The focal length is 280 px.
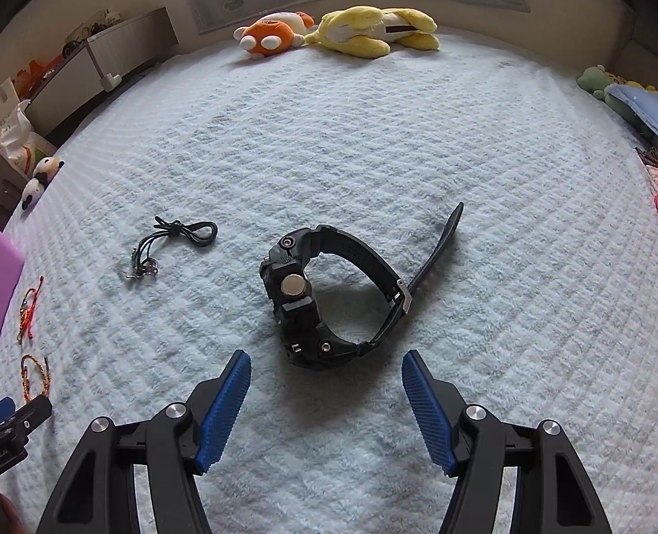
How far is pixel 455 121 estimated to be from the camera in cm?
24.9

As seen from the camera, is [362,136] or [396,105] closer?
[362,136]

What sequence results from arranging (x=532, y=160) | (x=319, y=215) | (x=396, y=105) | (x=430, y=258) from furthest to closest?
(x=396, y=105) → (x=532, y=160) → (x=319, y=215) → (x=430, y=258)

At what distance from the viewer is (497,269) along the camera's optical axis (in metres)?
0.152

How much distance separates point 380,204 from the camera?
0.186 meters

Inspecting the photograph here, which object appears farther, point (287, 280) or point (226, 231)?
point (226, 231)

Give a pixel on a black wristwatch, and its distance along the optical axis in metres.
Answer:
(325, 295), 0.154 metres

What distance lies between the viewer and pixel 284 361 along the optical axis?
0.136 metres

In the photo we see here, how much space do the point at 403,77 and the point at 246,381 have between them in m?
0.411

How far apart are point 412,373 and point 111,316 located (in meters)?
0.201

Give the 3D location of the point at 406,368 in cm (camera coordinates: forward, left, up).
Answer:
(11.0, -3.3, -4.3)

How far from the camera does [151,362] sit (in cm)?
13.8

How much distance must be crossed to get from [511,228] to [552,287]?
5.2 cm

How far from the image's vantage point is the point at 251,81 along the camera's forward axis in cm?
35.5

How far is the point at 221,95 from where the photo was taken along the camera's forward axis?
0.338m

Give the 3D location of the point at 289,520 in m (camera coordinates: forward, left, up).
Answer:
(0.090, 0.019, -0.119)

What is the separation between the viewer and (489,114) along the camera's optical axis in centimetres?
26.1

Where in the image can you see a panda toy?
(40,180)

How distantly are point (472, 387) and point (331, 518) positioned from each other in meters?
0.095
